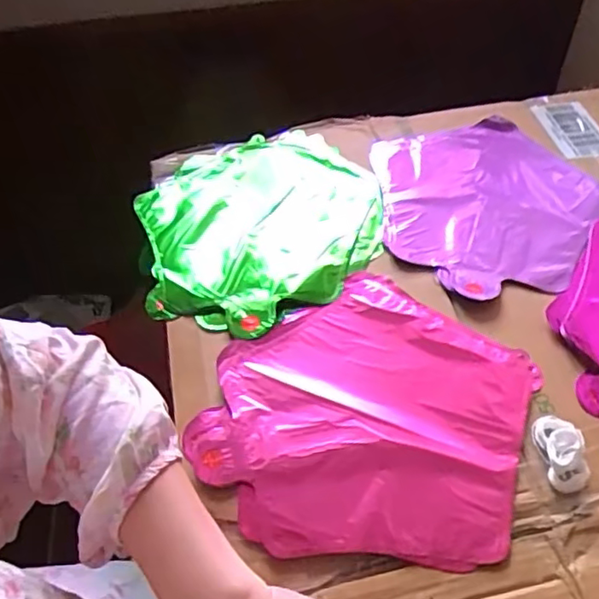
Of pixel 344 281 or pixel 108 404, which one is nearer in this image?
pixel 108 404

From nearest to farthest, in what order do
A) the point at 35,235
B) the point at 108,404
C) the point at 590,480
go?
the point at 108,404
the point at 590,480
the point at 35,235

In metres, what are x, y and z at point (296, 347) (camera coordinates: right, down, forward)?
(-0.003, 0.041, 0.520)

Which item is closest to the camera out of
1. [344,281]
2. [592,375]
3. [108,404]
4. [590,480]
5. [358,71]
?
[108,404]

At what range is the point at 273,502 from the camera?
0.437 m

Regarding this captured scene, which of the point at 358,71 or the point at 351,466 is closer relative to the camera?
the point at 351,466

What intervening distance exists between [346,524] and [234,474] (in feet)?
0.289

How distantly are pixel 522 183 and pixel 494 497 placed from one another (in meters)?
0.358

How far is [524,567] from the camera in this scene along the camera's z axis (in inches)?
16.05

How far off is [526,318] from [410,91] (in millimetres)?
664

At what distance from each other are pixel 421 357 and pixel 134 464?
251 millimetres

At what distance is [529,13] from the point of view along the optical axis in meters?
1.009

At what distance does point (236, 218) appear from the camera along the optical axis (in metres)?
0.623

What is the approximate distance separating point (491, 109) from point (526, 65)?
0.420 m

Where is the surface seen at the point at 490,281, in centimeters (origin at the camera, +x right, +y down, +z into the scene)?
(17.3, -1.7, 55.4)

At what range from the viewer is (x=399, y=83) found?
3.482ft

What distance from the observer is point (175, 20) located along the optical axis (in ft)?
3.315

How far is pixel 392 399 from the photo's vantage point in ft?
1.593

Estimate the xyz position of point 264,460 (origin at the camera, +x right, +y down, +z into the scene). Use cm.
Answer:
(-2.6, 12.0, 45.5)

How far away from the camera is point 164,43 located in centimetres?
109.0

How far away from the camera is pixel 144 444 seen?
0.368 m

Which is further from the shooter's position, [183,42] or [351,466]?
[183,42]

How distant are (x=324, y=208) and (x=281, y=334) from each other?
161 mm
